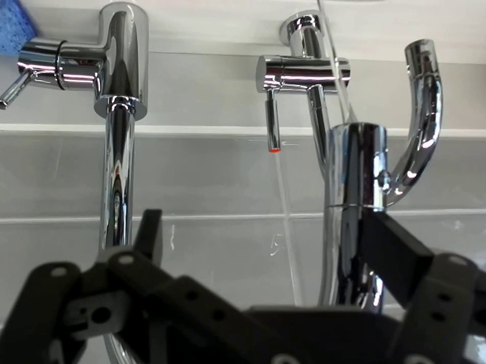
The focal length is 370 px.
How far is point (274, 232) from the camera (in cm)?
42.0
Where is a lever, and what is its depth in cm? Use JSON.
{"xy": [7, 97], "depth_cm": 32.5}
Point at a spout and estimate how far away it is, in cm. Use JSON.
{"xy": [419, 50], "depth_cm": 25.2}
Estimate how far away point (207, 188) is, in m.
0.425
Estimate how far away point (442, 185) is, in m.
0.463
